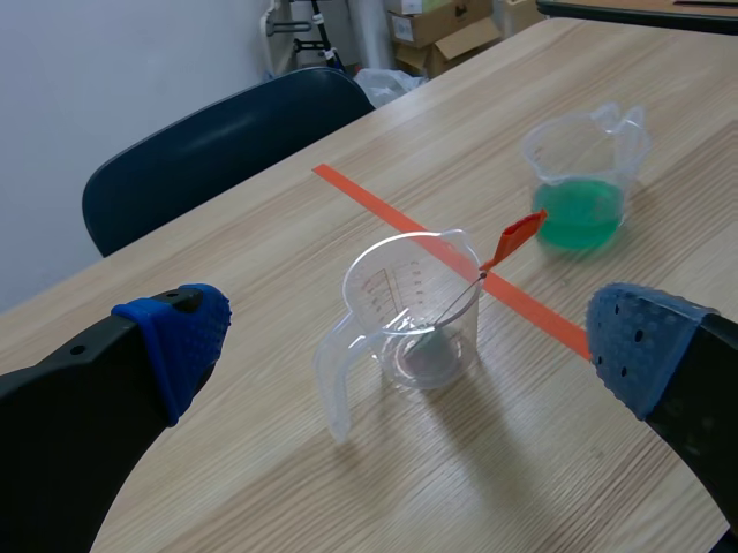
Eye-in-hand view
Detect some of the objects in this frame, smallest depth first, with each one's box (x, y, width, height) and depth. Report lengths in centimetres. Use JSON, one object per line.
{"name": "orange tape strip", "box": [312, 164, 278, 195], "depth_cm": 34.1}
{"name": "clear plastic measuring cup", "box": [314, 229, 167, 213], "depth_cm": 36.4}
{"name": "green liquid", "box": [534, 180, 90, 69], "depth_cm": 36.5}
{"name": "clear plastic measuring cup", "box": [522, 103, 130, 146], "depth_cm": 41.3}
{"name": "dark blue chair", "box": [82, 68, 292, 188], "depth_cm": 61.2}
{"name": "cardboard box", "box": [389, 0, 103, 48], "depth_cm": 207.8}
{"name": "cardboard box", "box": [396, 17, 106, 61], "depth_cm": 212.5}
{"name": "white plastic bag", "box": [355, 69, 73, 38], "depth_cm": 218.3}

